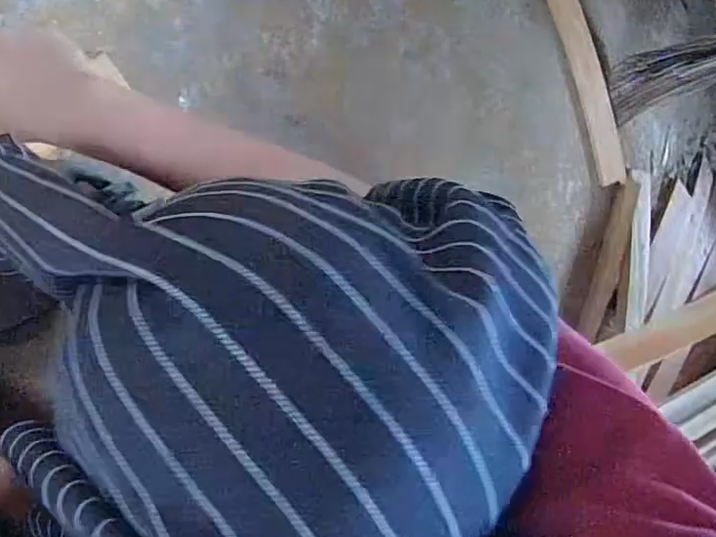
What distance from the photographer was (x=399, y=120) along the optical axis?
707 mm

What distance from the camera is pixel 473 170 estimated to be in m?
0.798

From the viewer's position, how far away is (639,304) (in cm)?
99.4

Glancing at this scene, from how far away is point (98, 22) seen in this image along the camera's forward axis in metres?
0.467
